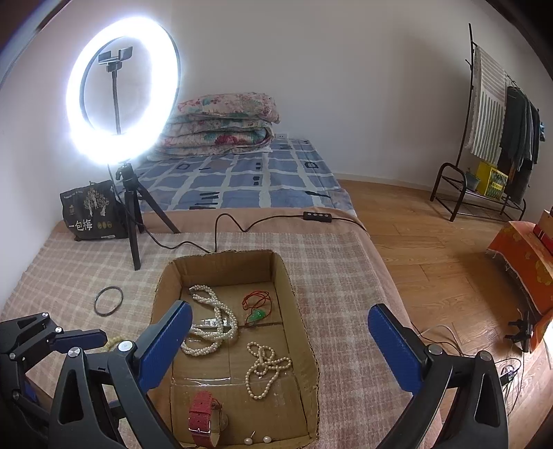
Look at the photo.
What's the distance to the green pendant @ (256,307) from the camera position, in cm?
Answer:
The camera is 29.6 cm from the green pendant @ (256,307).
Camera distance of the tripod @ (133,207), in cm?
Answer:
Somewhere near 34.1 cm.
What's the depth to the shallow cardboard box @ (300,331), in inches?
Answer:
It's 8.6 in away.
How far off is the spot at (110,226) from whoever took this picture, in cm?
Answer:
Somewhere near 39.7 cm.
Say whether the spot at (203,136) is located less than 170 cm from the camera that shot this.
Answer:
Yep
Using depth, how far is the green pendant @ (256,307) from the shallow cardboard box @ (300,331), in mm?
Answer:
It comes to 96 mm.
